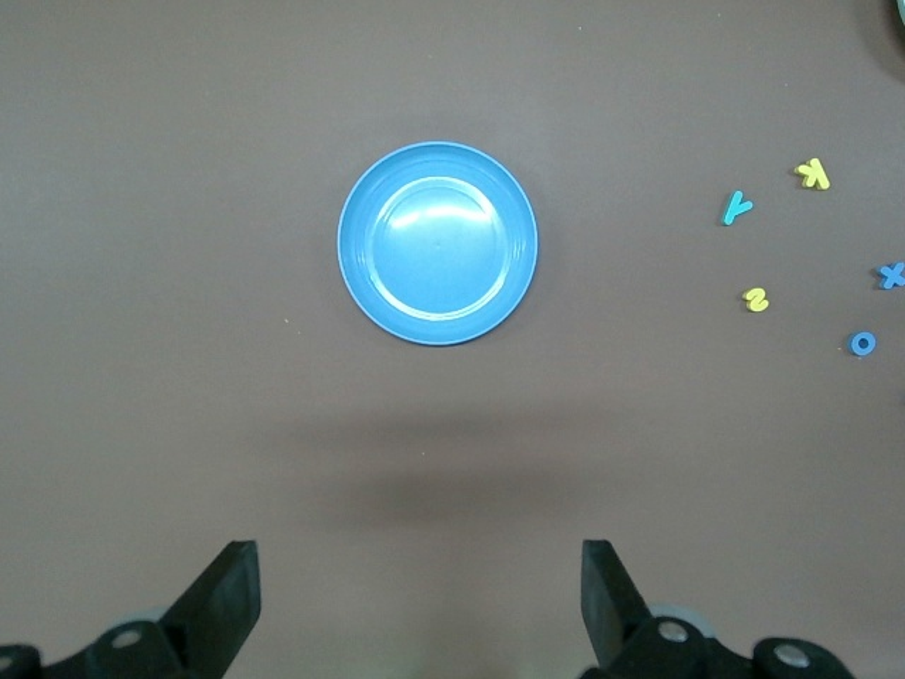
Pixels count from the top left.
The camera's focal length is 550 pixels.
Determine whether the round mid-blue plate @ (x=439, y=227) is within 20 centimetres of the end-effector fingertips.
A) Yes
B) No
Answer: B)
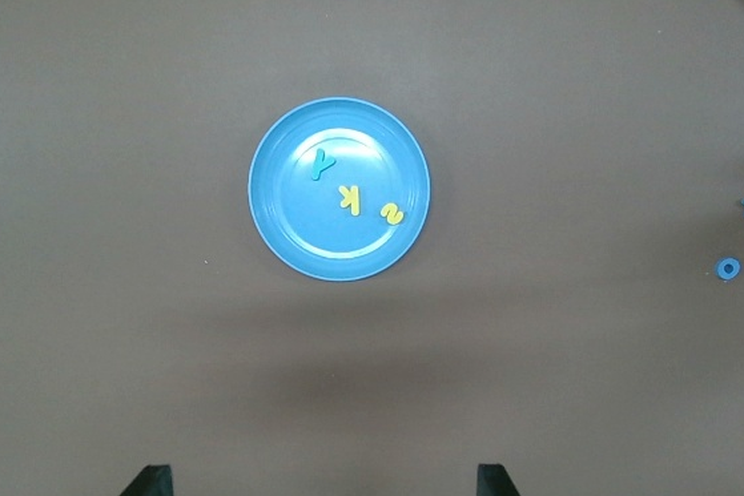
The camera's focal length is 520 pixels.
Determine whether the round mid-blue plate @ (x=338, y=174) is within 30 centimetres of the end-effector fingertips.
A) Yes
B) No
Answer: B)
